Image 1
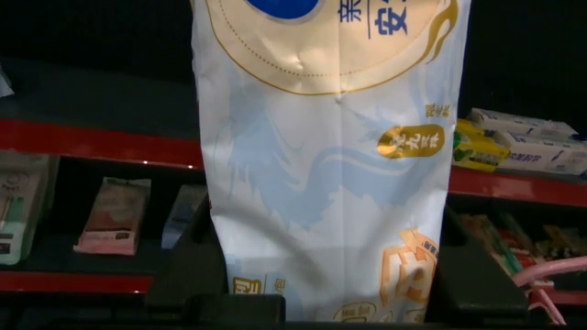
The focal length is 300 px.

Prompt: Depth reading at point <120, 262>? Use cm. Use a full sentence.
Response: In camera coordinates, point <120, 262> has a depth of 66.5 cm.

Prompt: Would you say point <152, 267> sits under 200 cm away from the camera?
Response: yes

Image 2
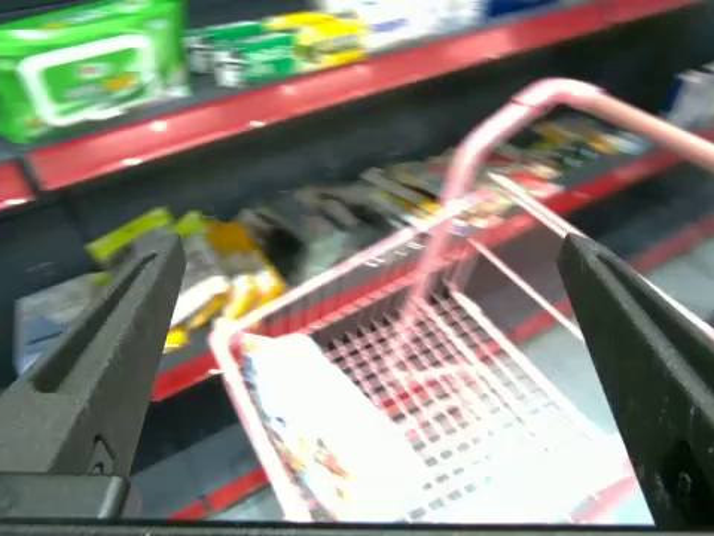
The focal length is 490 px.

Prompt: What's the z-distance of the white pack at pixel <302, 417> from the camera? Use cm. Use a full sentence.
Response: The white pack at pixel <302, 417> appears at a camera distance of 52.3 cm.

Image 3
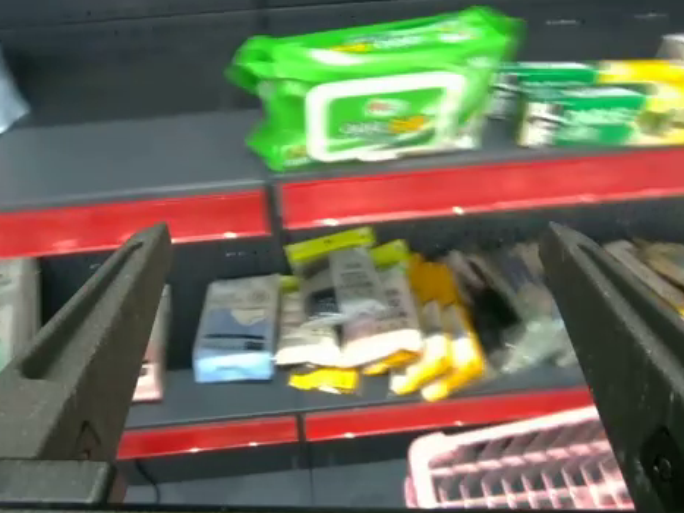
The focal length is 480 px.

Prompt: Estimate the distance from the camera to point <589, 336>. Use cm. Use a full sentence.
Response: The camera sees point <589, 336> at a depth of 10.9 cm.

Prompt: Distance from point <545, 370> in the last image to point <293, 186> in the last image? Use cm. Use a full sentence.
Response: A string stretched from point <293, 186> in the last image to point <545, 370> in the last image would measure 49.6 cm.

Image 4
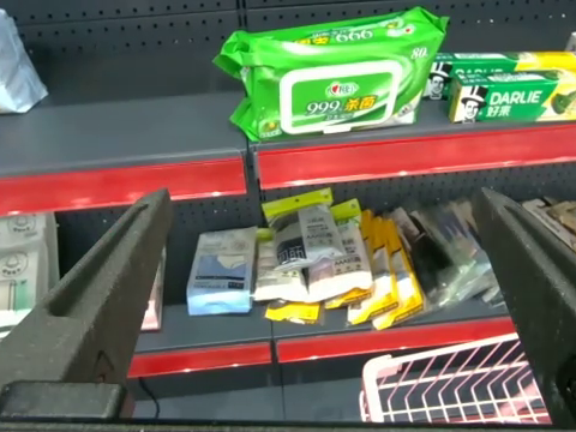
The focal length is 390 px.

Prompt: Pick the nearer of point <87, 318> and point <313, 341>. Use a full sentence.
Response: Of point <87, 318> and point <313, 341>, the one in front from the camera's view is point <87, 318>.

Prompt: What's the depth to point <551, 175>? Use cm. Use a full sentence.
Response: Looking through the camera, point <551, 175> is about 82.8 cm away.

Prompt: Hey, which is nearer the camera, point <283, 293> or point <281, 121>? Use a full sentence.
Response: Between point <283, 293> and point <281, 121>, the lens is nearest to point <281, 121>.

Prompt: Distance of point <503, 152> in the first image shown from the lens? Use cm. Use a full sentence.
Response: The z-distance from the camera to point <503, 152> in the first image shown is 45.8 cm.

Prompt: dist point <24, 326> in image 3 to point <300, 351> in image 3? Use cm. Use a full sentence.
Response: Between point <24, 326> in image 3 and point <300, 351> in image 3, the distance is 42.8 cm.

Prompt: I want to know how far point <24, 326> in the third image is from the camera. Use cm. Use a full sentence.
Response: The z-distance from the camera to point <24, 326> in the third image is 71.2 cm.

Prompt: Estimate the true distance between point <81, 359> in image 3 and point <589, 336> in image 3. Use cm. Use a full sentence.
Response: Measured in 3D, the distance from point <81, 359> in image 3 to point <589, 336> in image 3 is 10.3 cm.

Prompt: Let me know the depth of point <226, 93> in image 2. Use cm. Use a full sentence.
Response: The camera depth at point <226, 93> in image 2 is 55.1 cm.

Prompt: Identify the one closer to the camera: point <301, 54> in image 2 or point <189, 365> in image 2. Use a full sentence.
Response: Measured from the camera, the closer of point <301, 54> in image 2 and point <189, 365> in image 2 is point <301, 54> in image 2.

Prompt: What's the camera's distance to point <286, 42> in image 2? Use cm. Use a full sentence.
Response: In camera coordinates, point <286, 42> in image 2 has a depth of 56.4 cm.

